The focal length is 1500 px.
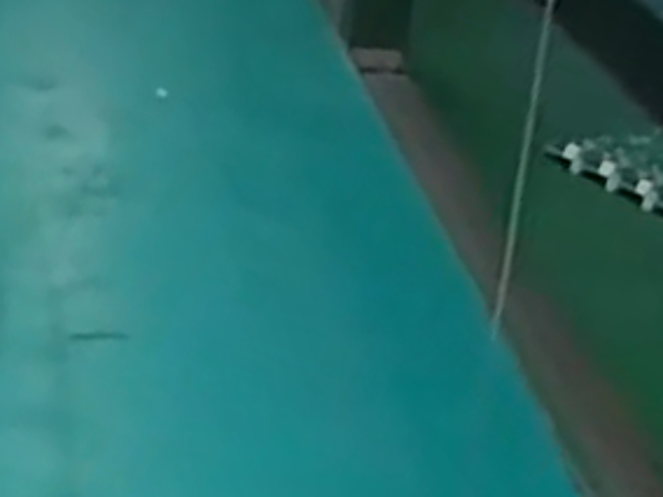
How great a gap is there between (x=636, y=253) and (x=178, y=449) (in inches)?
13.21

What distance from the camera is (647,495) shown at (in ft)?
1.79

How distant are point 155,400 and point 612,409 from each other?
0.625ft

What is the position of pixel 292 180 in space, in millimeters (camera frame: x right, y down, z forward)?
(-20, -35, 780)

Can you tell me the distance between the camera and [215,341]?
60.9cm

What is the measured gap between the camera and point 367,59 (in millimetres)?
969

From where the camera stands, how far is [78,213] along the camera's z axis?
726 mm

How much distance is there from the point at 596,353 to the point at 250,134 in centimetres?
25.2

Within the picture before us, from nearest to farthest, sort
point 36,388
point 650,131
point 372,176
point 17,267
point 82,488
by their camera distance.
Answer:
point 82,488
point 36,388
point 17,267
point 372,176
point 650,131

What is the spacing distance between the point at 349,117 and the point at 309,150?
0.07 meters

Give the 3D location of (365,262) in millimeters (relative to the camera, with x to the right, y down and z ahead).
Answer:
(15, 6, 690)

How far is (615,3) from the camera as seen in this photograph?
123.4 centimetres

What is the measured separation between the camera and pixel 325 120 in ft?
2.87

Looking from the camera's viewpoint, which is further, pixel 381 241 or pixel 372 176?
pixel 372 176

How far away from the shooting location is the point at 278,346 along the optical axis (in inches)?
23.95

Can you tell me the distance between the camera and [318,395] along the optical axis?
57.8 cm

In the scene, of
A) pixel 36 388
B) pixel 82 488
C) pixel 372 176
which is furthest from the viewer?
pixel 372 176

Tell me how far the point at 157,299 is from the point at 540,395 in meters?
0.17

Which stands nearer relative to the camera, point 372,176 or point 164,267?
point 164,267

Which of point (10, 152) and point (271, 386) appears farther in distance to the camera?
point (10, 152)

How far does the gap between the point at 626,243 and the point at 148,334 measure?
300mm

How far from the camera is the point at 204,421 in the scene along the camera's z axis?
553 millimetres

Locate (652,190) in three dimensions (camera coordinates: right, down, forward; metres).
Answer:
(0.176, -0.032, 0.829)
